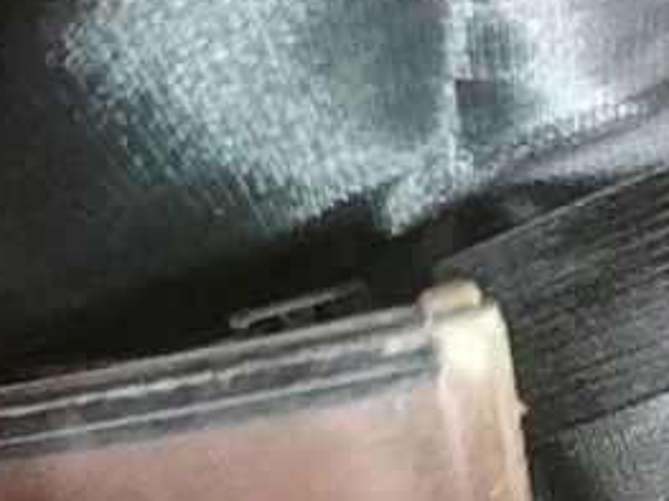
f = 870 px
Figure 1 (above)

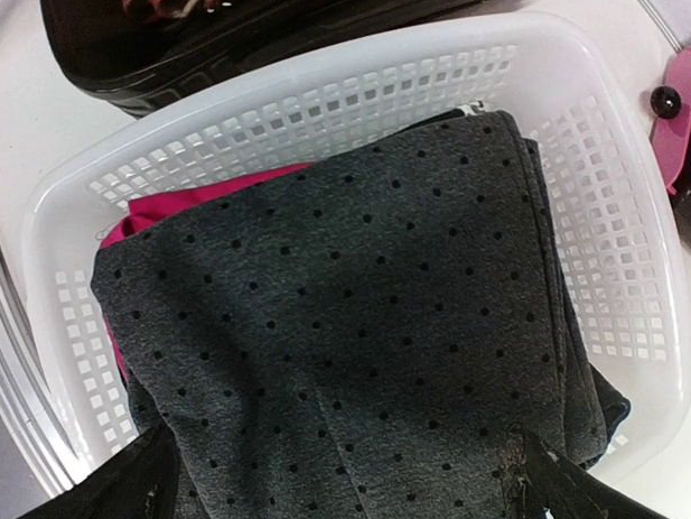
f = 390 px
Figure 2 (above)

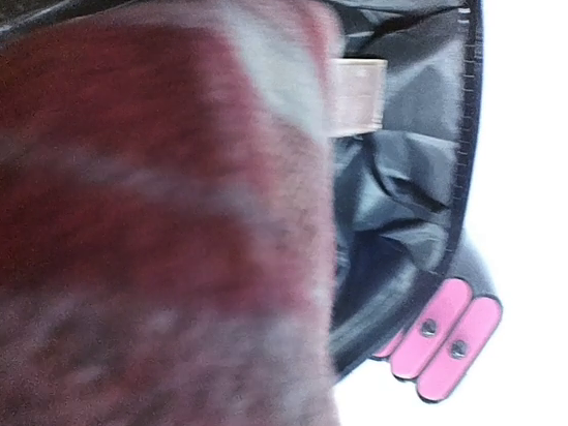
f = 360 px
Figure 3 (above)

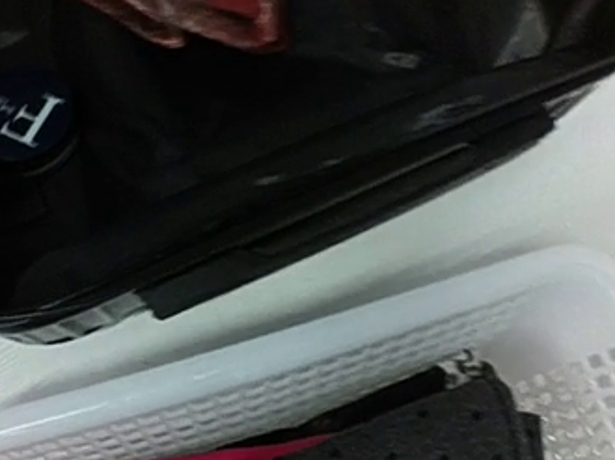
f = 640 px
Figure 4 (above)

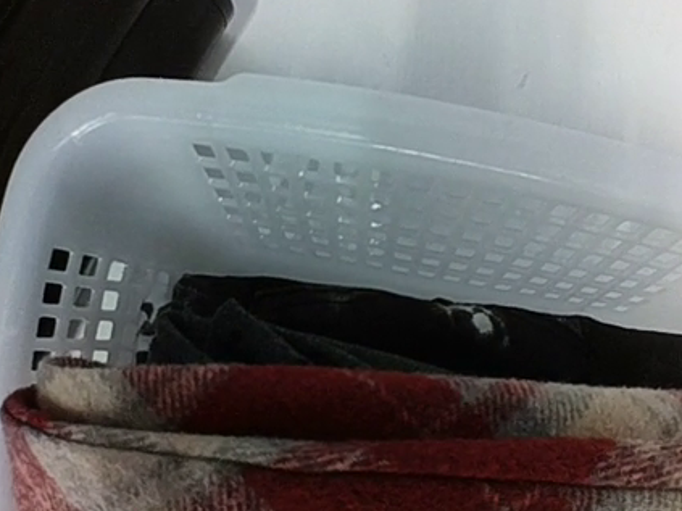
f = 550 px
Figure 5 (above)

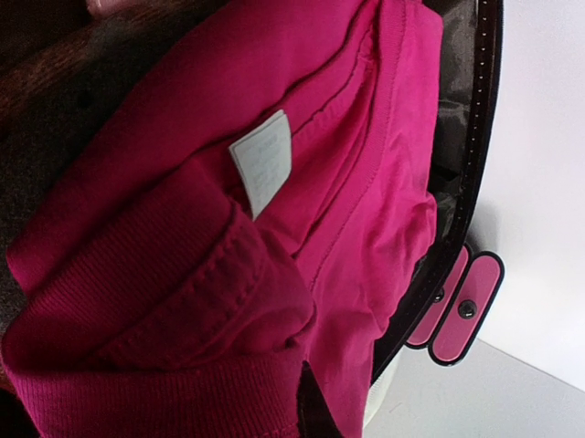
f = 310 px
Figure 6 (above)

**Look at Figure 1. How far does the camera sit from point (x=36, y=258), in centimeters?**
About 7.3 cm

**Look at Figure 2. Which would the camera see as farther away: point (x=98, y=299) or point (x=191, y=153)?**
Point (x=191, y=153)

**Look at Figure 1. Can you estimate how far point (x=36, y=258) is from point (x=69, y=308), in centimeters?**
About 0.7 cm

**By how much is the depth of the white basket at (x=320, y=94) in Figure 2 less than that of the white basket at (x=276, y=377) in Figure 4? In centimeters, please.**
5.8 cm

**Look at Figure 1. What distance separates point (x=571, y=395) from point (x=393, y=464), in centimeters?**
About 2.5 cm

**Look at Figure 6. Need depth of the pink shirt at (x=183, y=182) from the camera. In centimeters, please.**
About 6.9 cm

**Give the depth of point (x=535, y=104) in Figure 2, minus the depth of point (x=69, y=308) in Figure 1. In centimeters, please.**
13.7 cm

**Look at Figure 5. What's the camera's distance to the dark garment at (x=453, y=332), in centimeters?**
About 19.8 cm

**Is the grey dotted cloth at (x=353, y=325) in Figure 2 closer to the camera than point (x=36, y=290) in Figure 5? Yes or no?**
No

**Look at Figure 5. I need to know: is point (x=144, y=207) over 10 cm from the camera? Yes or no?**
Yes

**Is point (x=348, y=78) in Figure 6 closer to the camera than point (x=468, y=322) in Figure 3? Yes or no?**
Yes

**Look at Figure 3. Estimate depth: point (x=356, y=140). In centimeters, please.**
About 33.7 cm

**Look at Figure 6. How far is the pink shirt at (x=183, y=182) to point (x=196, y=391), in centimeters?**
About 5.0 cm

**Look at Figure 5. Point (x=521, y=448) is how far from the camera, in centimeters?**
About 10.1 cm

